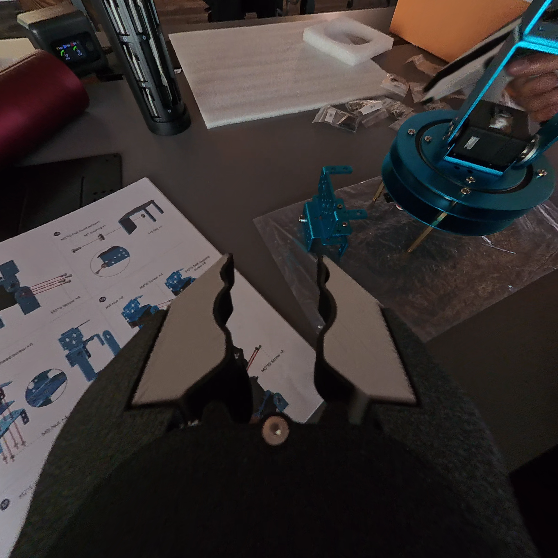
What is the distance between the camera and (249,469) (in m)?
0.046

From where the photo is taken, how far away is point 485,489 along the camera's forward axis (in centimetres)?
4.6

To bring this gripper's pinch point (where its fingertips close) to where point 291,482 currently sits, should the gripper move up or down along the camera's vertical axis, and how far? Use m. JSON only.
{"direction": "down", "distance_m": 0.053}

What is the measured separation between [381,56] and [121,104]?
0.440 metres

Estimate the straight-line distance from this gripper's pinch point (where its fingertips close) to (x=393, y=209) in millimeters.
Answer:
176

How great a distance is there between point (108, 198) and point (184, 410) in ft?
0.879

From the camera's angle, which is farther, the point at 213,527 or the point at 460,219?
the point at 460,219

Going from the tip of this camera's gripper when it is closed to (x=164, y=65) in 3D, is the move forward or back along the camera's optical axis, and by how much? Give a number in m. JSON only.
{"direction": "forward", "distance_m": 0.096}

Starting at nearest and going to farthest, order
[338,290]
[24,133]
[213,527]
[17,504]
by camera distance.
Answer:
[213,527]
[338,290]
[17,504]
[24,133]

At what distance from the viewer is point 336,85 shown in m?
0.361

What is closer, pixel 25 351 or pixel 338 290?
pixel 338 290

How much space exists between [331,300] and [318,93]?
0.381m

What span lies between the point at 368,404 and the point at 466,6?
614 mm

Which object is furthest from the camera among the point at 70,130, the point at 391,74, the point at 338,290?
the point at 391,74

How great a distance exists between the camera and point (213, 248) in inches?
8.87

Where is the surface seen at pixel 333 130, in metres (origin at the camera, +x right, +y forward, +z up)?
(0.074, 0.317, 0.201)

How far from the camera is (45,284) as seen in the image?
197 mm

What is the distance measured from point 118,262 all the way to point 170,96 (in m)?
0.205

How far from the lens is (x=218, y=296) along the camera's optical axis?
98mm

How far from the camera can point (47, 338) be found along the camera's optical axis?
178mm

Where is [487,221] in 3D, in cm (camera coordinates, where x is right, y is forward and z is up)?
(15.3, 17.1, 4.2)

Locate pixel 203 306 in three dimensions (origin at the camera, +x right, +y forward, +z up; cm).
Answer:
(-3.0, 9.3, -1.1)

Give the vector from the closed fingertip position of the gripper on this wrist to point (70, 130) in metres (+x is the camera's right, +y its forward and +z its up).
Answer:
(-0.263, 0.142, 0.173)

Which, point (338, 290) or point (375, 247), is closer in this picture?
point (338, 290)

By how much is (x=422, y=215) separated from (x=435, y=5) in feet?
1.585

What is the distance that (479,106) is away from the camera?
170 millimetres

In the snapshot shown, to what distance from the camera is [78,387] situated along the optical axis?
16.5cm
